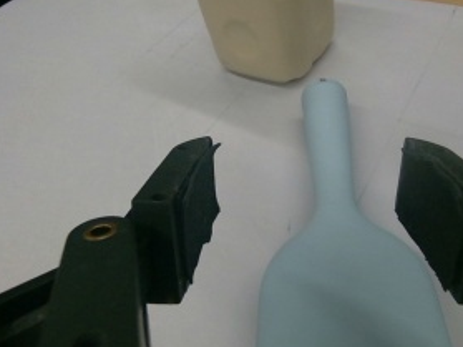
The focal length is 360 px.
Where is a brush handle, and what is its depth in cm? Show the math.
Pixel: (326, 112)
Edges: (307, 146), (350, 144)
Size in pixels = √((350 - 307)² + (146 - 144)²) = 43 px
True size ≈ 2.5 cm
Distance = focal length · true size / size in pixels = 360 · 2.5 / 43 = 20.9 cm
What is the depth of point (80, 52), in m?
0.356
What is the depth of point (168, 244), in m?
0.073
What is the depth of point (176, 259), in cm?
7.4
